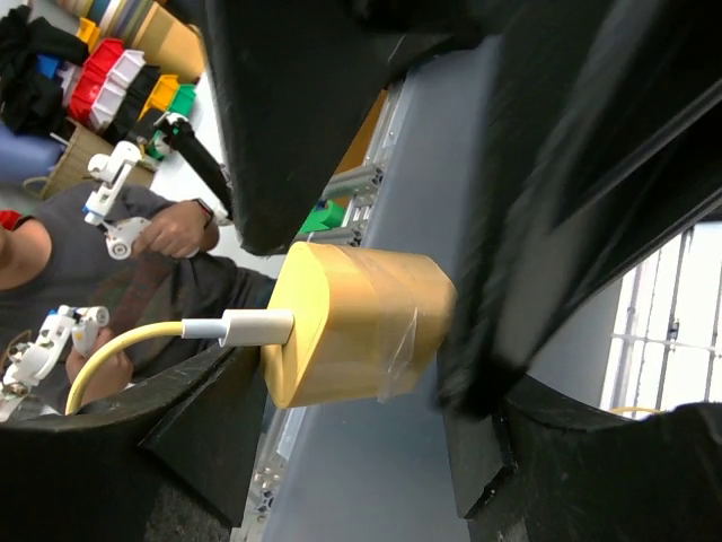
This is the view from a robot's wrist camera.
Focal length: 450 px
From the camera's point of view, which is nearer: the point at 648,183 or the plug at 361,322?
=> point at 648,183
Is the point at 384,66 more than 200 millimeters from where the picture was taken?
=> no
What depth would a depth sensor at the camera report for the point at 70,442, in mm? Leave out the unit.
=> 49
